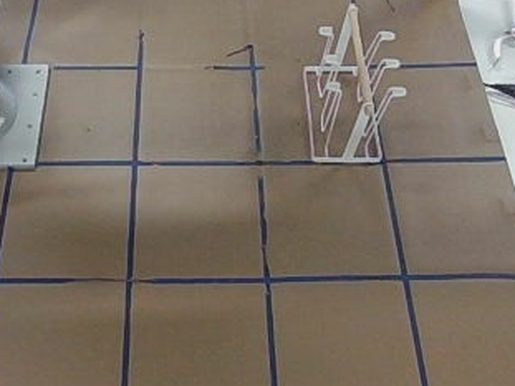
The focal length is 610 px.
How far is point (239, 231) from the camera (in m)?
1.110
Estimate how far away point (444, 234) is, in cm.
109.7
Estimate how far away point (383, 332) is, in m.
1.012
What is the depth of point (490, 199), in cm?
113.2
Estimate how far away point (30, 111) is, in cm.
122.5
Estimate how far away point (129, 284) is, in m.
1.058
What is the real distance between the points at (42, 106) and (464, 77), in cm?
87.5
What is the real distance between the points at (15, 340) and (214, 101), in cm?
59.9
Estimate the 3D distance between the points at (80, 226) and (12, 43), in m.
0.482
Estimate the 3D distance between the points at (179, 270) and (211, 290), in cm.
6.5
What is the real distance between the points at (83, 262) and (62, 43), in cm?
52.2
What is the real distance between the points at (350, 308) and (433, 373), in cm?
16.0
